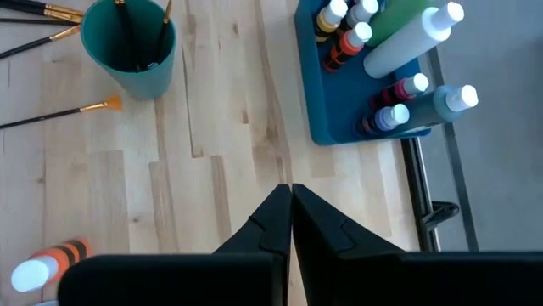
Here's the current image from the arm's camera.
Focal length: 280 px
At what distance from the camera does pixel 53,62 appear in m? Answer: 0.356
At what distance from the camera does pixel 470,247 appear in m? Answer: 1.542
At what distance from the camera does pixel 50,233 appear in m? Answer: 0.329
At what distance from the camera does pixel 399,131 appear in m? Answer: 0.420
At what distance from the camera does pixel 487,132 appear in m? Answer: 1.712
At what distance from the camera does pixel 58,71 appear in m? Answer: 0.356
